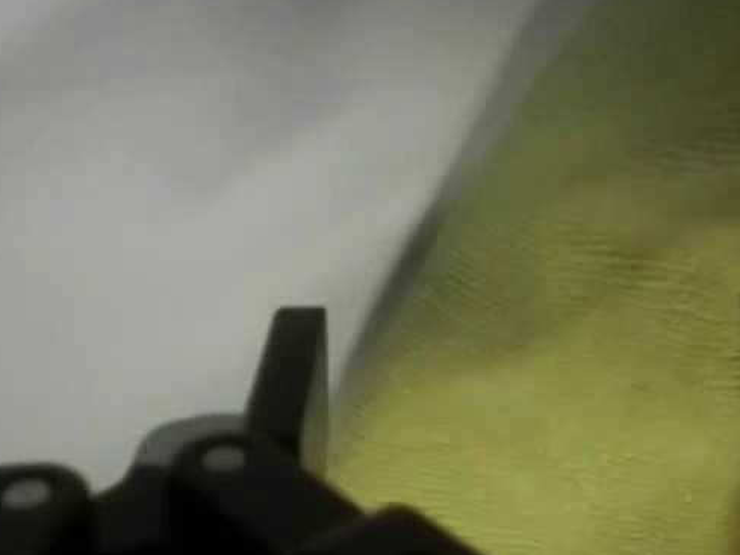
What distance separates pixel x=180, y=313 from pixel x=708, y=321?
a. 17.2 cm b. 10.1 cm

b

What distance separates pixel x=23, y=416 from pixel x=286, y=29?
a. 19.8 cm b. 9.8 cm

b

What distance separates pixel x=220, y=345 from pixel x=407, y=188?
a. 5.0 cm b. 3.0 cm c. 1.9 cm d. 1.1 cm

a

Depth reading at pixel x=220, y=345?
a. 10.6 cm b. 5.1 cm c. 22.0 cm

c

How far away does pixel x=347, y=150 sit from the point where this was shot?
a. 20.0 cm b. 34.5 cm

a

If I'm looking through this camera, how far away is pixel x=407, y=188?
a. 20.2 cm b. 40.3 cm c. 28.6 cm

a

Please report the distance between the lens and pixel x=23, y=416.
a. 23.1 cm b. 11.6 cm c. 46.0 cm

a

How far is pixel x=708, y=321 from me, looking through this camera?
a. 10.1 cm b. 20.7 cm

b

